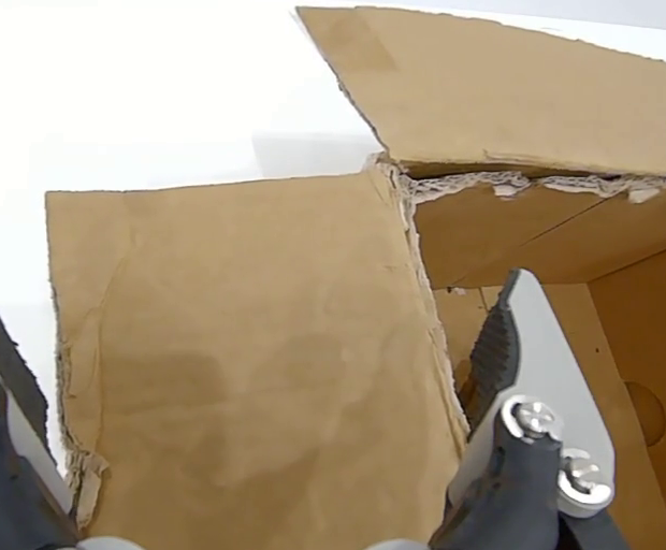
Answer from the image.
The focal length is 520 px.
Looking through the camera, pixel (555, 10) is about 195.0 cm away.
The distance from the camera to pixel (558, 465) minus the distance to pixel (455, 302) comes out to -30.0 cm.
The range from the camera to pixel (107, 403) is 12.8 cm.
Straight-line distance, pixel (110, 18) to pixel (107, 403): 32.9 cm.
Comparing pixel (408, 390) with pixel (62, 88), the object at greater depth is pixel (62, 88).
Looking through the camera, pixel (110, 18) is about 34.7 cm away.
